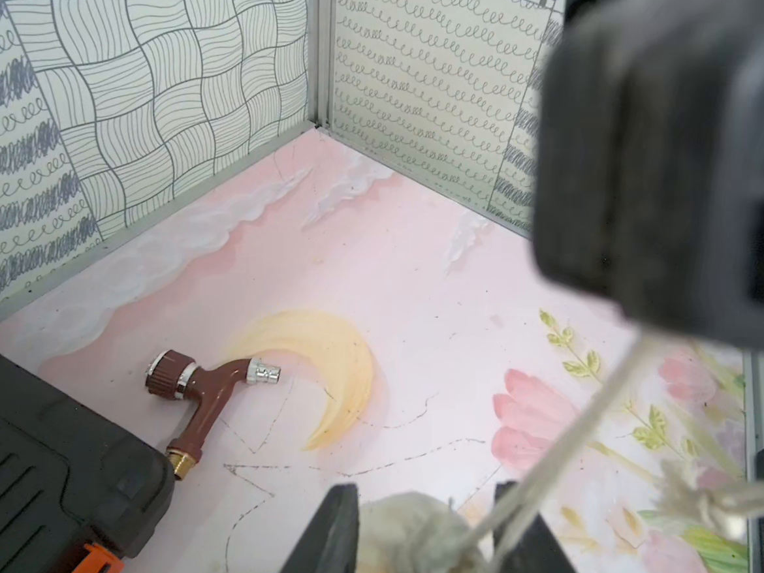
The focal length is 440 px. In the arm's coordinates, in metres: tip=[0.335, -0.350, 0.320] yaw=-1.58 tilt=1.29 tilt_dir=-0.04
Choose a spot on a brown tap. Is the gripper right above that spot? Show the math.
Brown tap: pixel (179, 378)
Spot straight below the gripper: below the image
Error right in the image ≈ -0.186 m
Error up in the image ≈ 0.181 m
Image right, in the arm's axes = (cos(yaw), sin(yaw)) = (cos(-1.58), sin(-1.58)) = (-0.009, -1.000)
Image up, in the arm's axes = (-sin(yaw), cos(yaw)) = (1.000, -0.009)
Move = error right · image right + error up · image up = -0.186 · (-0.009, -1.000) + 0.181 · (1.000, -0.009) = (0.183, 0.184) m
Goal = tip + move = (0.335, -0.350) + (0.183, 0.184) = (0.518, -0.166) m
Distance to move = √(0.183² + 0.184²) = 0.260 m
Lined up (within 0.02 m)? 0.260 ≥ 0.02, so no
